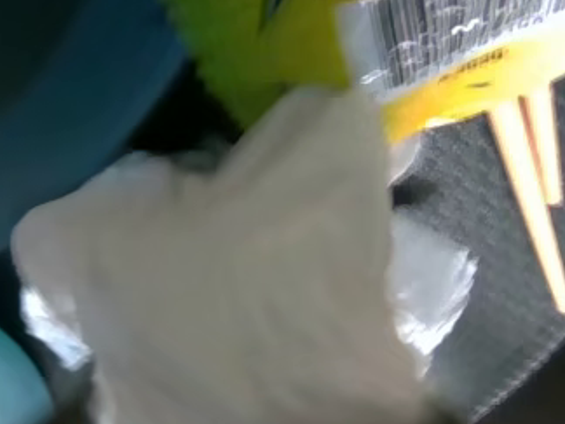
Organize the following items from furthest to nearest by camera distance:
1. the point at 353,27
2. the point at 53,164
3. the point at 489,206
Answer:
the point at 489,206 → the point at 53,164 → the point at 353,27

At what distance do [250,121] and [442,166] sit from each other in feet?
0.235

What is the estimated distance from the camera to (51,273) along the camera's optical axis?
0.253 feet

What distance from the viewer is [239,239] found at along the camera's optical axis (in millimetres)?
72

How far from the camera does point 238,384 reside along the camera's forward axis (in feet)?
0.223

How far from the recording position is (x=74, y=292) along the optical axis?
0.075 meters

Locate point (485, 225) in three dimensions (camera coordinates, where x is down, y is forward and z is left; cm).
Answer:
(0.3, 14.9, -5.2)

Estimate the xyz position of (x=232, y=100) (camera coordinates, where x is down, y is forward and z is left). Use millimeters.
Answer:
(-15, 76, 7)

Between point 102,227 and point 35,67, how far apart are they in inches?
1.68

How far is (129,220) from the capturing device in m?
0.078

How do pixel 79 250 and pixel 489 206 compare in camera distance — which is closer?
pixel 79 250

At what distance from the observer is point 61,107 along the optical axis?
98mm

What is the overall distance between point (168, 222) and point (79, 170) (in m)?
0.024

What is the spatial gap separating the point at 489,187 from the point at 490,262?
0.025 meters

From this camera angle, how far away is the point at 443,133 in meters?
0.130

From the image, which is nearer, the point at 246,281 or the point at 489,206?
the point at 246,281

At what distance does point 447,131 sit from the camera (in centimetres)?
13.0

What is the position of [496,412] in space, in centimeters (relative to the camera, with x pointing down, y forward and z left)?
(6.4, 18.7, -6.8)

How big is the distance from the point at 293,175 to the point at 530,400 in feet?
0.476

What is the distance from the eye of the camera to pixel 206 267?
0.071m

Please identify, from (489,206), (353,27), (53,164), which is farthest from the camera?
(489,206)

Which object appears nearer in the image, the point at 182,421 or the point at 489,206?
the point at 182,421
